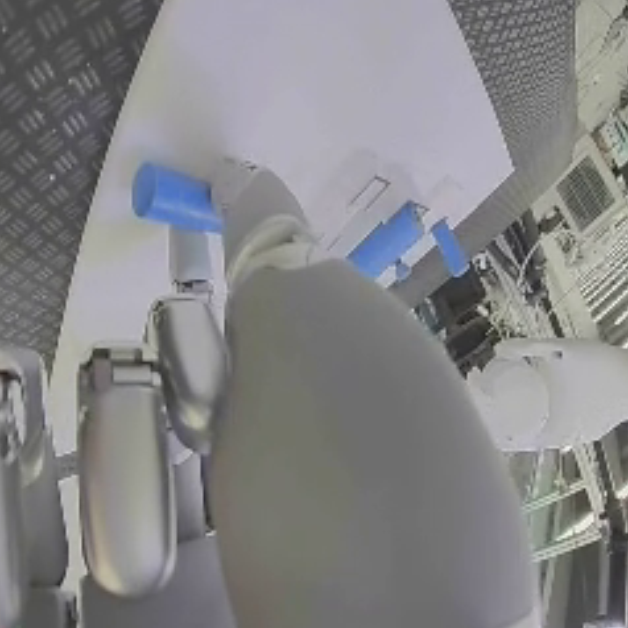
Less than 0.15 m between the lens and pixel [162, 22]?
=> Yes.
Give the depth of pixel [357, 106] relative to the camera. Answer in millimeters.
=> 143 mm.
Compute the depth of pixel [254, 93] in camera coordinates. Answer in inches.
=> 4.4 in.
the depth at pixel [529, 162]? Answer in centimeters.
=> 37.6 cm.
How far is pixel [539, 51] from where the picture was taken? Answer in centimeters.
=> 19.5 cm.
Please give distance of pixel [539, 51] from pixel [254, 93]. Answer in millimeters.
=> 212 mm.
